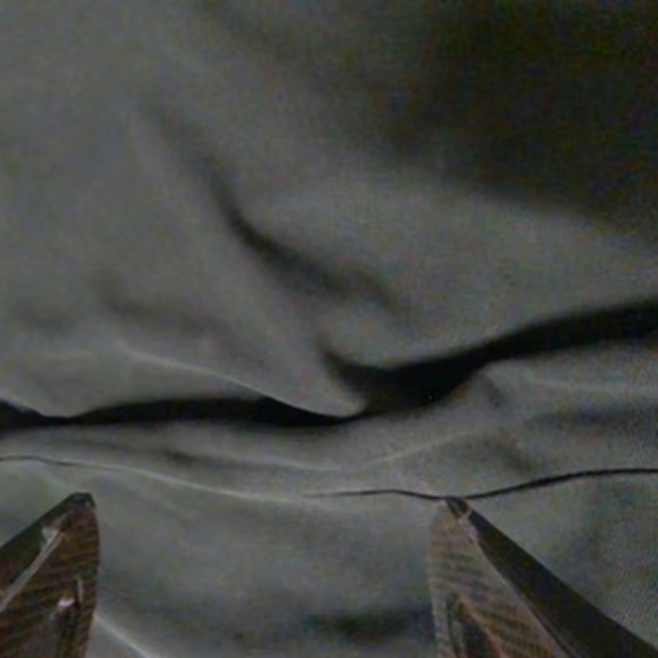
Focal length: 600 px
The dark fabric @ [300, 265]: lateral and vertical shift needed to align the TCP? 11 mm right, then 11 mm up
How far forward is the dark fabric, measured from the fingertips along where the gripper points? ~106 mm
